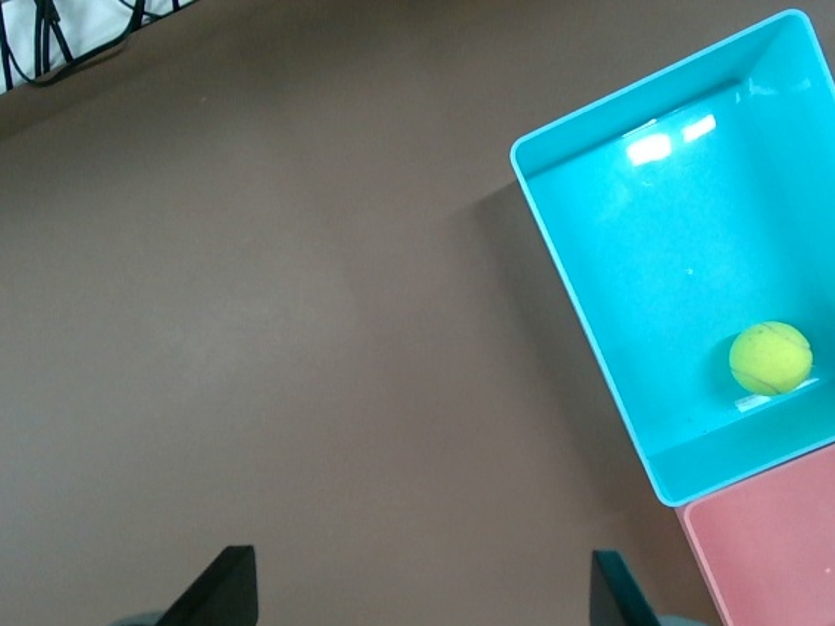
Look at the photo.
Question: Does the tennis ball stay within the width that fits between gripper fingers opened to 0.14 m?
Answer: Yes

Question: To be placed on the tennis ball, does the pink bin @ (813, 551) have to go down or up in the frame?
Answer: Up

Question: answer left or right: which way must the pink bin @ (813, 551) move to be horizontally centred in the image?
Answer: Left

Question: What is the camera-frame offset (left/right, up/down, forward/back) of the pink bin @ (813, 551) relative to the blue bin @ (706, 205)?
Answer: Right: 0.116 m, down: 0.335 m and forward: 0.021 m

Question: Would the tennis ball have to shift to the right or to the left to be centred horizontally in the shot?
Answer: Left

